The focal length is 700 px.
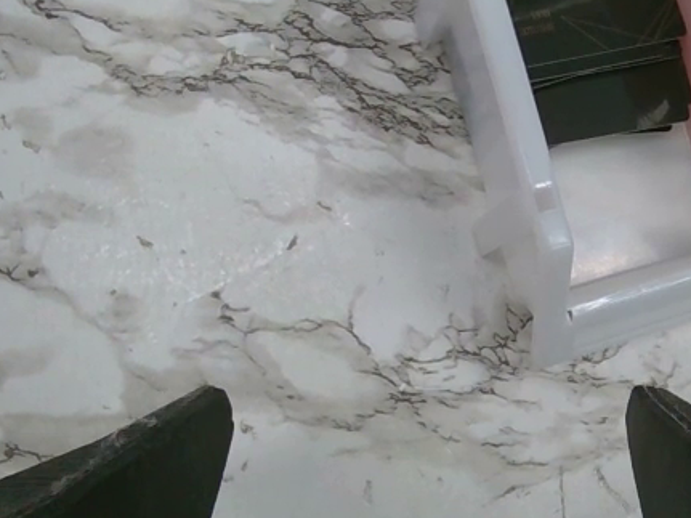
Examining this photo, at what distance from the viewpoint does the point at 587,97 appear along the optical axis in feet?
0.932

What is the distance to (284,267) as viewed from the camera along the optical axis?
0.936 ft

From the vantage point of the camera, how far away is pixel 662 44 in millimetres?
284

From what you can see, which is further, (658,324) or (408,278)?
(408,278)

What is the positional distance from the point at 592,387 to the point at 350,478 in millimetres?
109

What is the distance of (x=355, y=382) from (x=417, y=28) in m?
0.150

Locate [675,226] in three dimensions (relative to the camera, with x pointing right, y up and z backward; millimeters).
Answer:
(147, 15, -292)

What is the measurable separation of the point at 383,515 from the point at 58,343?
140 millimetres

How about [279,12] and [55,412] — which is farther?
[279,12]

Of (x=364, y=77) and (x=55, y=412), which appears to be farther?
(x=364, y=77)

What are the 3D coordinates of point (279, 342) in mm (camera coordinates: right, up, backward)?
(-25, -33, -281)

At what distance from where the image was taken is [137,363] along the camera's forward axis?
0.914 ft

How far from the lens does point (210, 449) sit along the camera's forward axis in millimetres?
140

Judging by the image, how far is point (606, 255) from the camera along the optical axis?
28.9cm

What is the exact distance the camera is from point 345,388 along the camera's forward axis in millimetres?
280

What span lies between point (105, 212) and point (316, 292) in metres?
0.085

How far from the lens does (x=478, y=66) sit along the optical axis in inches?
10.33

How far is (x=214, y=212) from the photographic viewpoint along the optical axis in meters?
0.287

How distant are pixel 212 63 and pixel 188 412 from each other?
197 mm

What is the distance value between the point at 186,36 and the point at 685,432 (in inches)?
9.90

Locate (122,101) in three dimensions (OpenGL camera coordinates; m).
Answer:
(-0.084, 0.060, -0.291)
